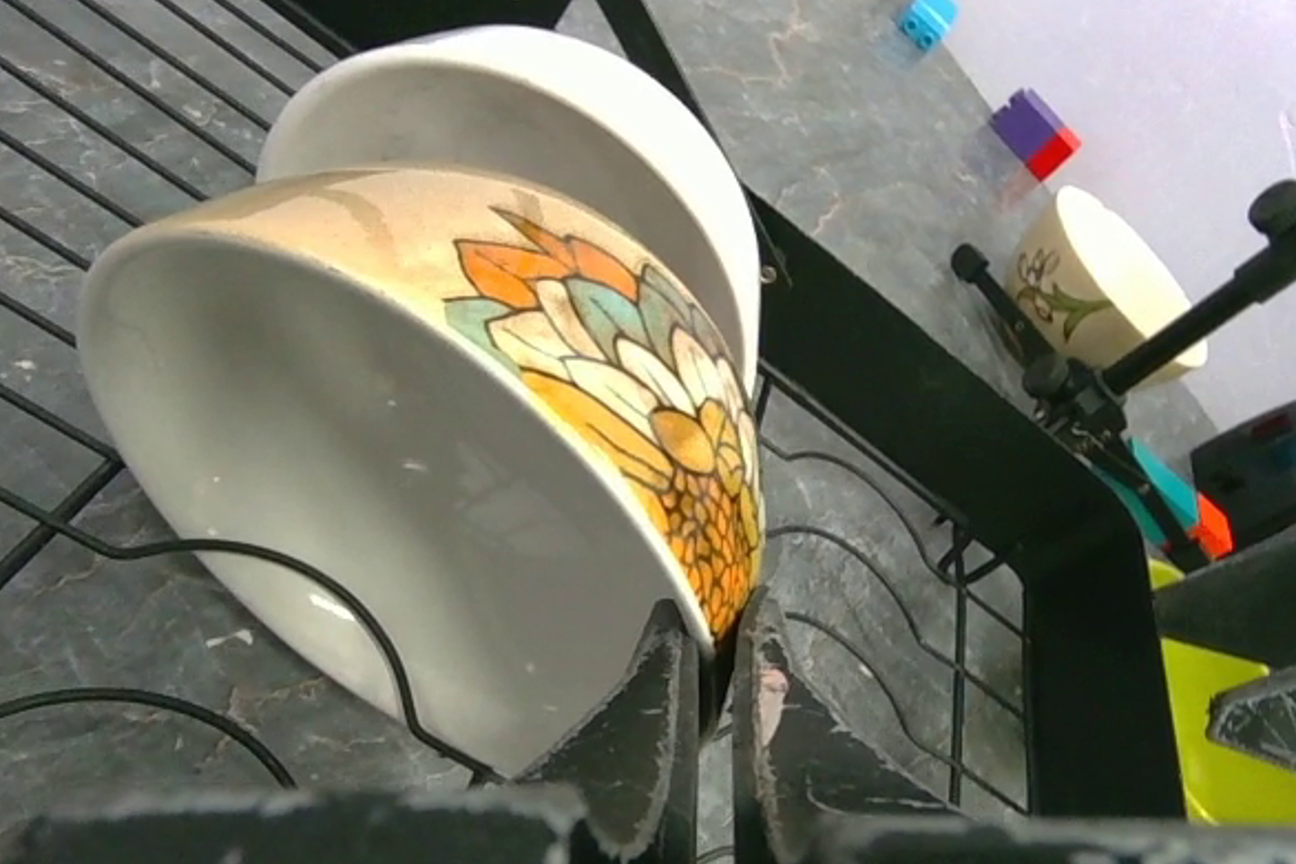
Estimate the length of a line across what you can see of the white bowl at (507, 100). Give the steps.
Actual size ≈ 8.0 cm
Opposite edges: (325, 68), (757, 256)
Size in pixels = √((757 − 325)² + (256 − 68)²) = 471 px
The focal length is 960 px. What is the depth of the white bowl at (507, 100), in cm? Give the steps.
Depth = focal length × actual size ÷ size in pixels = 960 × 8.0 ÷ 471 = 16.3 cm
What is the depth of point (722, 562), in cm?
12.7
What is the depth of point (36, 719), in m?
0.17
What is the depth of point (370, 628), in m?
0.19
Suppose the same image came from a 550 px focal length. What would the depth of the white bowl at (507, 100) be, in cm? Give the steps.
Depth = focal length × actual size ÷ size in pixels = 550 × 8.0 ÷ 471 = 9.3 cm
